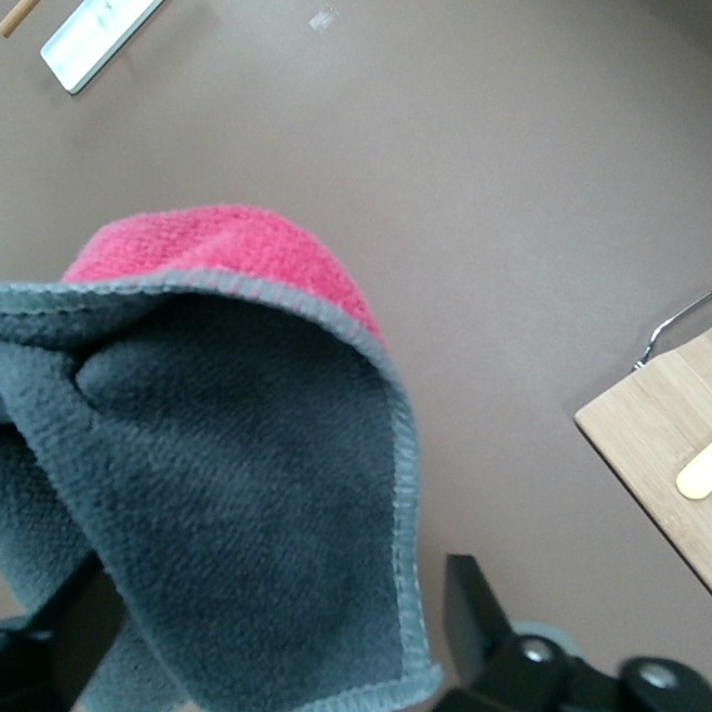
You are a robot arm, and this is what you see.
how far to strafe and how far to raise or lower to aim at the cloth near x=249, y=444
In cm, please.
0.8 cm left, 4.2 cm up
